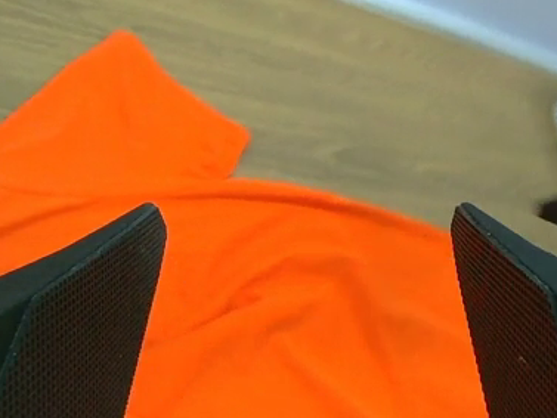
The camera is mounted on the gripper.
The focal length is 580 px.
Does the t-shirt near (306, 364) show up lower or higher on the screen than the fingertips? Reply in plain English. In the picture, the t-shirt near (306, 364) appears lower than the fingertips.
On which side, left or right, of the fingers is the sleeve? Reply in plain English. left
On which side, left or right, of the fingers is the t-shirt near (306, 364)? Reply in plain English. left
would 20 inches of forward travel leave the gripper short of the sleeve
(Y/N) N
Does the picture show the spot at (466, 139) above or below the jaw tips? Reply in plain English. In the picture, the spot at (466, 139) is above the jaw tips.
